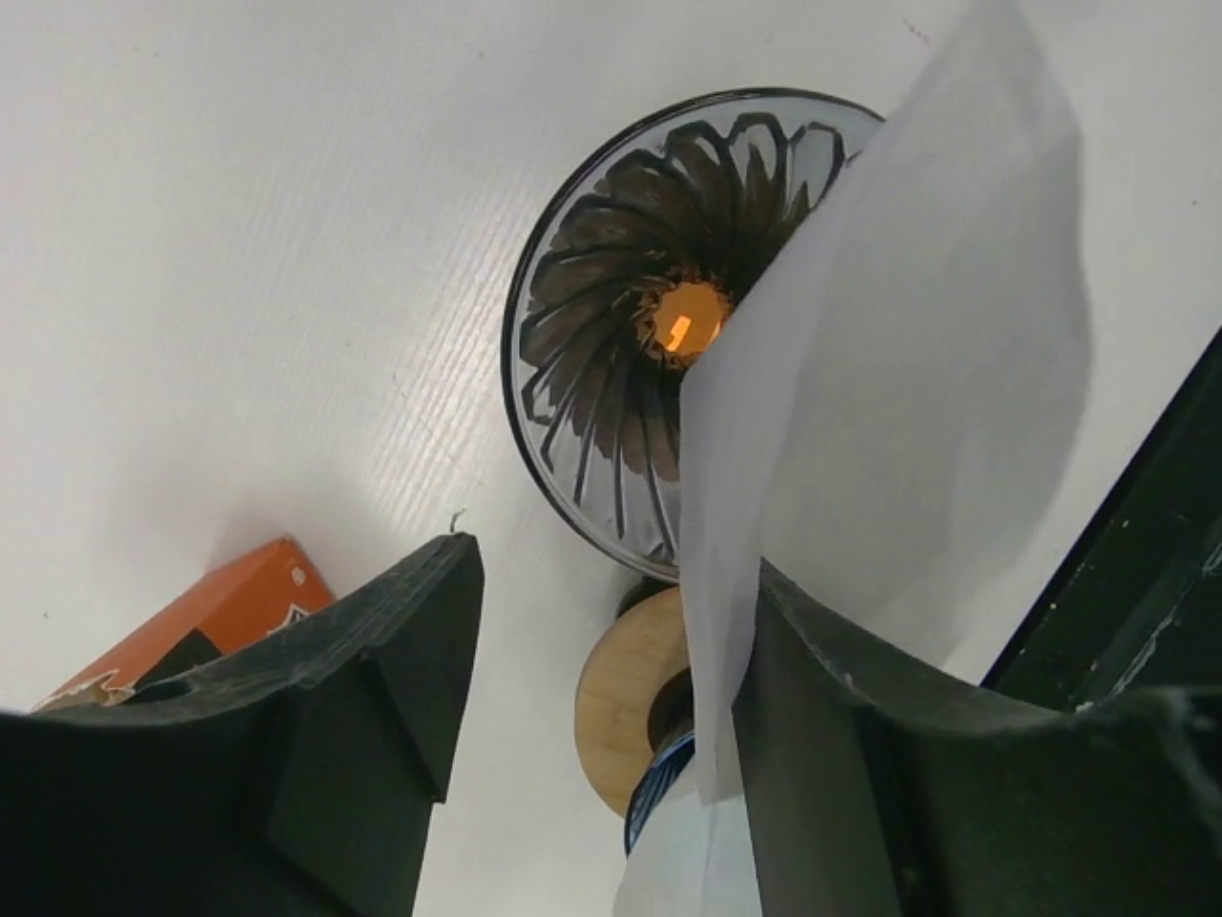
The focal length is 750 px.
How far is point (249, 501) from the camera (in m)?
0.372
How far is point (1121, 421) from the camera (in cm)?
38.5
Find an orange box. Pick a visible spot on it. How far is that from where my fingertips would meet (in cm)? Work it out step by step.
Where the fingertips would meet: at (596, 547), depth ≈ 15.0 cm
Orange box: at (270, 587), depth ≈ 34.1 cm
Forward = object depth - fingertip depth = 34.1 - 15.0 = 19.1 cm
Right of the fingertips ≈ -15.6 cm
Down from the fingertips ≈ 4.0 cm
Straight-line distance = √(forward² + right² + down²) = √(19.1² + (-15.6)² + 4.0²) = 25.0 cm
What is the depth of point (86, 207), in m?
0.332
